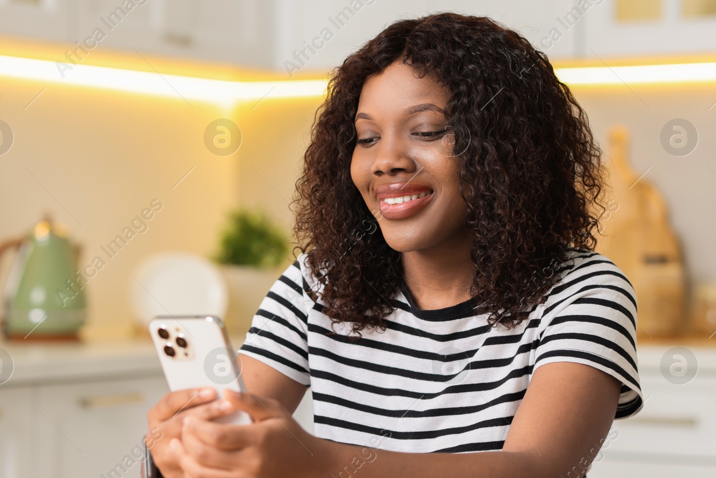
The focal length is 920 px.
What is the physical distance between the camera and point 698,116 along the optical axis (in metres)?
2.68

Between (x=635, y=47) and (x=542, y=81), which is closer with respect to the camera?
(x=542, y=81)

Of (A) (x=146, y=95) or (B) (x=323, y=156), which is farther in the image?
(A) (x=146, y=95)

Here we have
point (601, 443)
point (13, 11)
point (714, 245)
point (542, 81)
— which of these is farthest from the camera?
point (714, 245)

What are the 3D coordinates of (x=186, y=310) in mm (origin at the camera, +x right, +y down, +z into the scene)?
(-493, 206, 2631)

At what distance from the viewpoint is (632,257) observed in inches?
105

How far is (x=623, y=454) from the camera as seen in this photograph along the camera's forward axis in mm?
2254

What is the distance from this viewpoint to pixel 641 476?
2.24m

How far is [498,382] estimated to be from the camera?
43.3 inches

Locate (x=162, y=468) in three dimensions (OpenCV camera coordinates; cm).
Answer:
(-18, 21, 84)

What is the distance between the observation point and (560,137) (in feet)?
3.90

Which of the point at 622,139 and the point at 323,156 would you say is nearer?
the point at 323,156

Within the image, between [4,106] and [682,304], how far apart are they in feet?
6.45

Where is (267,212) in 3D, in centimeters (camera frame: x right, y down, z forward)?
(-31, -9, 319)

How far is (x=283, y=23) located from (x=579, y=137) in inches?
70.1

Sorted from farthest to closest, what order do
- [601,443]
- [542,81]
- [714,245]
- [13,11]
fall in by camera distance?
[714,245] → [13,11] → [542,81] → [601,443]

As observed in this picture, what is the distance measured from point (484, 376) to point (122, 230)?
1.99m

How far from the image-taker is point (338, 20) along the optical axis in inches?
108

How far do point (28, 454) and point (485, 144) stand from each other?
133 cm

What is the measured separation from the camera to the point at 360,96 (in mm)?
1259

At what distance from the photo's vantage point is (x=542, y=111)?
1176 mm

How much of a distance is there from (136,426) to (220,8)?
4.17 feet

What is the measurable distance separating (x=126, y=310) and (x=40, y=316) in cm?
59
